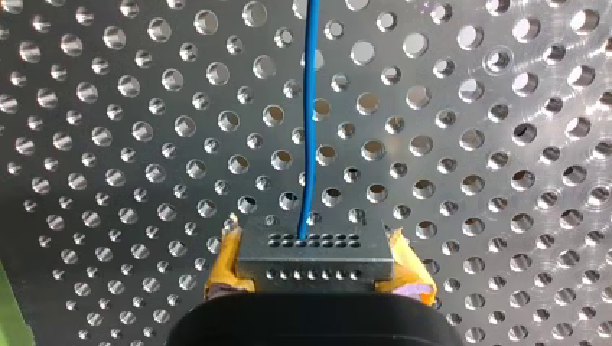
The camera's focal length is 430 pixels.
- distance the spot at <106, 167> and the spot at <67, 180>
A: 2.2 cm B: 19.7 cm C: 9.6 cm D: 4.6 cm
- A
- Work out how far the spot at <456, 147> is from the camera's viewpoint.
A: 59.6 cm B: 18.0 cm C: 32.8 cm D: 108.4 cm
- B
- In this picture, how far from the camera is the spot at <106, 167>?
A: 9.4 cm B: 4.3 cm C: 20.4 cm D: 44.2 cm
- C
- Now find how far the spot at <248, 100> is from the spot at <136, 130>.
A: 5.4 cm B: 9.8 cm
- A
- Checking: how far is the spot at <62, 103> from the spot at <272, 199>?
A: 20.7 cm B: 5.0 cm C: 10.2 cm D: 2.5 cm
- C
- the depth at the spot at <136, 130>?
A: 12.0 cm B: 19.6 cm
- B
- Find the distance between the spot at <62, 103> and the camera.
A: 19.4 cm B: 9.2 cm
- A
